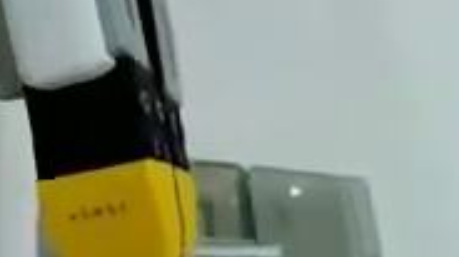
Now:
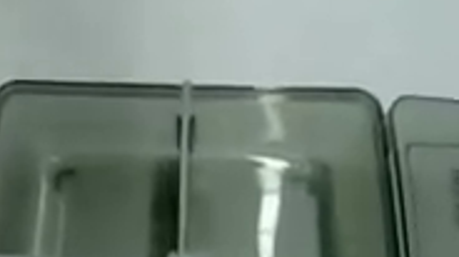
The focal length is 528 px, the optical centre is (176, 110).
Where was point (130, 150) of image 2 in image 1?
hidden
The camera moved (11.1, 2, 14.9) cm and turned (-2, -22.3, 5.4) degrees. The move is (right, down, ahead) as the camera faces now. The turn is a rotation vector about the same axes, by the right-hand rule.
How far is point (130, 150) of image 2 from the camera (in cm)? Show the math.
In image 1: hidden, so can't triangulate
Depth ≈ 18.5 cm
